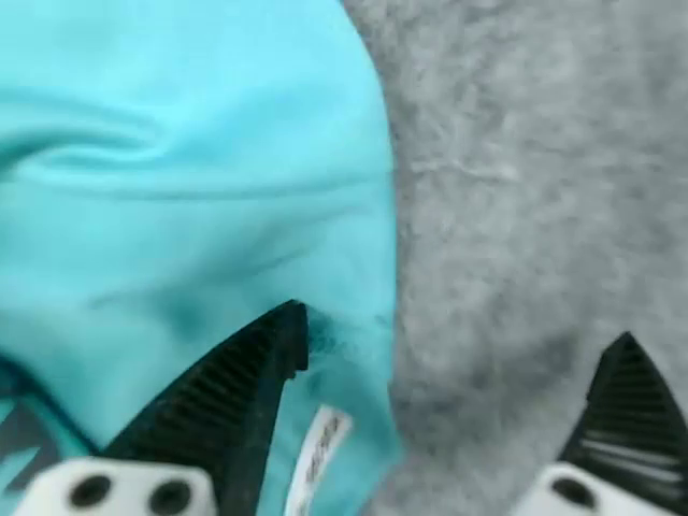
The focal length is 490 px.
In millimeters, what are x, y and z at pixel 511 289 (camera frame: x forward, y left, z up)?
(123, -43, -10)

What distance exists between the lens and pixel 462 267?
12.1cm

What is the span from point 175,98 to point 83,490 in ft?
0.240

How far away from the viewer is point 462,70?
102 millimetres

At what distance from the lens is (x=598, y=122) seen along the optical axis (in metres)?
0.104

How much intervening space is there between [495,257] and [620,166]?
0.033m

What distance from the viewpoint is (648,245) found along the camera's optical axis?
0.380ft

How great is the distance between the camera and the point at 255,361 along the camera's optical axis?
4.12 inches

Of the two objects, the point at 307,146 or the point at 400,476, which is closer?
the point at 307,146

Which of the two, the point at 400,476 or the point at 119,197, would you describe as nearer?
the point at 119,197

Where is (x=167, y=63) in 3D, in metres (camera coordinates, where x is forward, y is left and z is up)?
(0.100, 0.035, 0.038)

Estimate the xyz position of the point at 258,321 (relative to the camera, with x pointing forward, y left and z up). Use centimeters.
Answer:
(11.4, 1.9, -1.7)

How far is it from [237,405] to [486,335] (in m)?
0.068

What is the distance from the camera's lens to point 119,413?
0.416 feet

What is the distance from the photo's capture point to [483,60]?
0.101m

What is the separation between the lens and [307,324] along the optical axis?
12.1 cm

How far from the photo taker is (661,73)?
0.327ft

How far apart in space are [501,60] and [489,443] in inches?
4.17

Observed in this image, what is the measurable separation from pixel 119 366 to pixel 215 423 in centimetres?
4.5

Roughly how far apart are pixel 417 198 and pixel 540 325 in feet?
0.157

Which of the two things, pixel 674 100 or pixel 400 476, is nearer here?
pixel 674 100
